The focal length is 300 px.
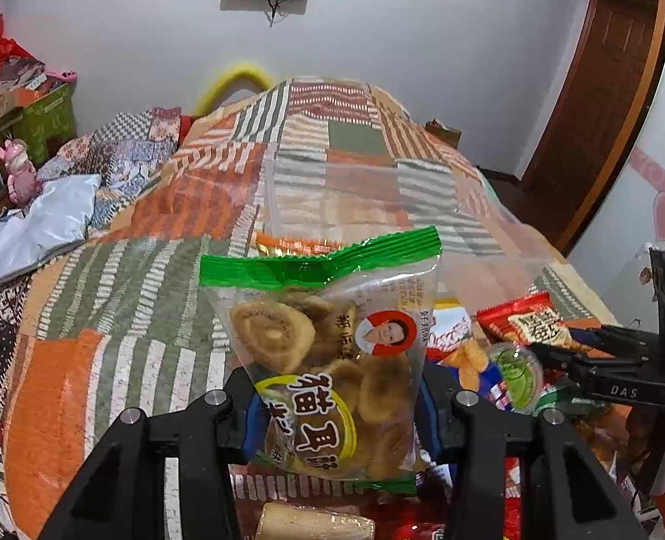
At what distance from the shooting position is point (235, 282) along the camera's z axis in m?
0.087

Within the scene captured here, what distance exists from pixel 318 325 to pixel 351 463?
0.175 feet

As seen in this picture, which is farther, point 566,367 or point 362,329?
point 566,367

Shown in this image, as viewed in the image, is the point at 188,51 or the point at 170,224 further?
the point at 188,51

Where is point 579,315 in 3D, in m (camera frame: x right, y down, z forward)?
(0.304, 0.058, 0.275)

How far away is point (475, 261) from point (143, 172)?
88.9cm

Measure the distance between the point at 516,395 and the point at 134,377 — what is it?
10.39 inches

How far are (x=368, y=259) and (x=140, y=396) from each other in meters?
0.182

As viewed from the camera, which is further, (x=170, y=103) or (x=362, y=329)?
(x=170, y=103)

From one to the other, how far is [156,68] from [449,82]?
166.4 cm

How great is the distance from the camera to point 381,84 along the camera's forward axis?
1.432 m

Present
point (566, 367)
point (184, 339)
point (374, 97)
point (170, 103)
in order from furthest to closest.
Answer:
point (170, 103), point (374, 97), point (184, 339), point (566, 367)

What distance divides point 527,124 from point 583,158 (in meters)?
0.556

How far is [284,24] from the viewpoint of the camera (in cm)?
108.8

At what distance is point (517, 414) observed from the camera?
0.067 m

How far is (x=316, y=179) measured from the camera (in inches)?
16.66

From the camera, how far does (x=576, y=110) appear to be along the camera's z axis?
1.360 m

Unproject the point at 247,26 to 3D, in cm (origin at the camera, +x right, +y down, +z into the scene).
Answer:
(-42.3, -116.8, 105.3)

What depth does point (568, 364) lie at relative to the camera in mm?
159

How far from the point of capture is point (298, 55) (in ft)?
4.044

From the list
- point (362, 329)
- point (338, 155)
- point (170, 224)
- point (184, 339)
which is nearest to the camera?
point (362, 329)

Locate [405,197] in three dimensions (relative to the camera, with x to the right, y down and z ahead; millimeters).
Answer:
(110, -109, 436)

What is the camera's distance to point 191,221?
0.987 ft
